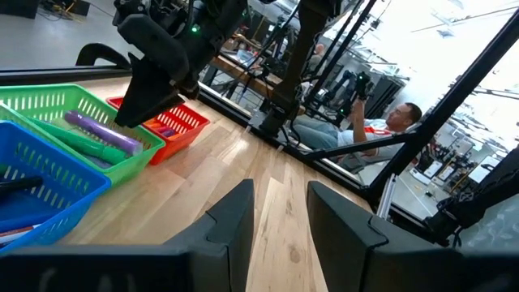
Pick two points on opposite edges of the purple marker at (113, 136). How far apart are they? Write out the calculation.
Real size ≈ 10.4 cm
Edges: (66, 113), (141, 151)
Size in the image = sqrt((141 - 66)^2 + (151 - 113)^2) = 84 px
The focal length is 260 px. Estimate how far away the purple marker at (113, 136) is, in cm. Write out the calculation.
Distance = focal length * real size / size in the image = 260 * 10.4 / 84 = 32.2 cm
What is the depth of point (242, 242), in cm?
7.5
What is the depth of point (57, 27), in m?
2.94
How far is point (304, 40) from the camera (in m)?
0.59
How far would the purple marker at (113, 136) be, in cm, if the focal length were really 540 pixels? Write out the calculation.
Distance = focal length * real size / size in the image = 540 * 10.4 / 84 = 66.9 cm
